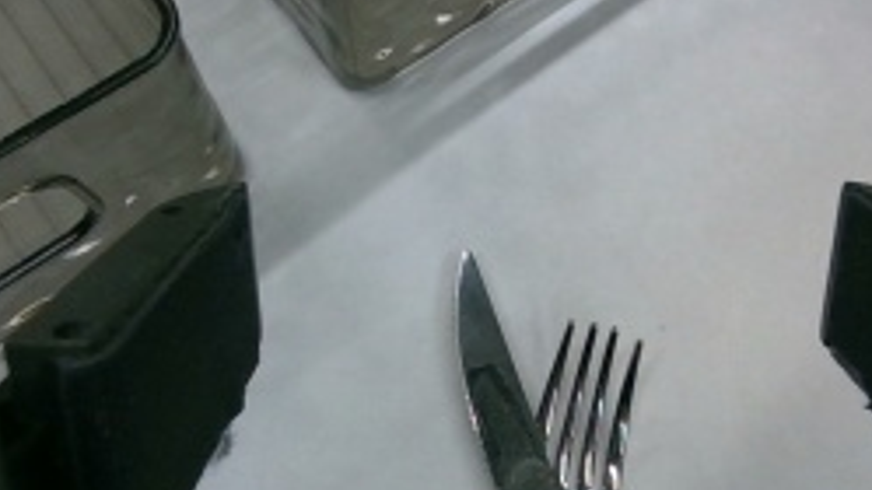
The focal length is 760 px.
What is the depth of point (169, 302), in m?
0.075
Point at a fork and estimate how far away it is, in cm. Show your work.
Pixel: (590, 474)
Edges: (546, 448), (623, 458)
Span in the image = √((623 − 546)² + (458 − 448)²) = 78 px
Real span ≈ 2.0 cm
Distance from the camera = focal length × real span / span in the image = 760 × 2.0 / 78 = 19.5 cm
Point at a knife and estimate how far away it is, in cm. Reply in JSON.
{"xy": [527, 484], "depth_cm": 18.4}
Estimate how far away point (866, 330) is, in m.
0.092
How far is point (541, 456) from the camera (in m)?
0.188
